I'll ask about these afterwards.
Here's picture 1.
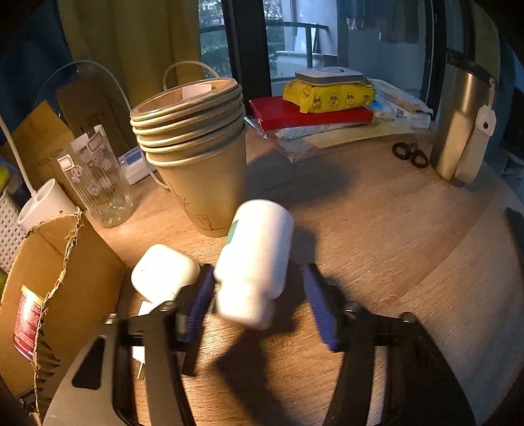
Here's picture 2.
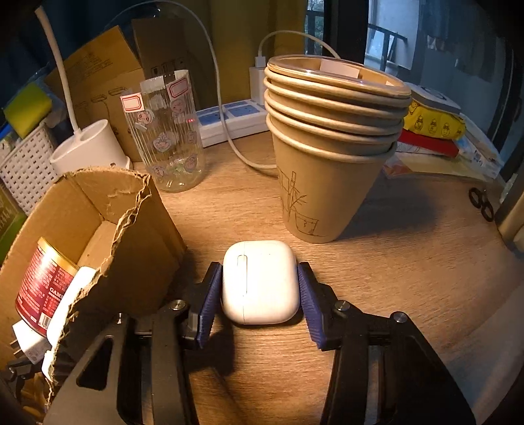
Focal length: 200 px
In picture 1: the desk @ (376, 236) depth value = 5.8 in
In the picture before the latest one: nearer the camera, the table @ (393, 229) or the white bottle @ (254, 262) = the white bottle
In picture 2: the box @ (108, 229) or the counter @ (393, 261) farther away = the box
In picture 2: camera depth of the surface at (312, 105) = 2.6 in
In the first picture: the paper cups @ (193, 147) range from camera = 3.9 in
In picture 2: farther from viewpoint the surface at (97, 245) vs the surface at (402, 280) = the surface at (97, 245)
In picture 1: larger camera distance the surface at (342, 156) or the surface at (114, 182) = the surface at (342, 156)
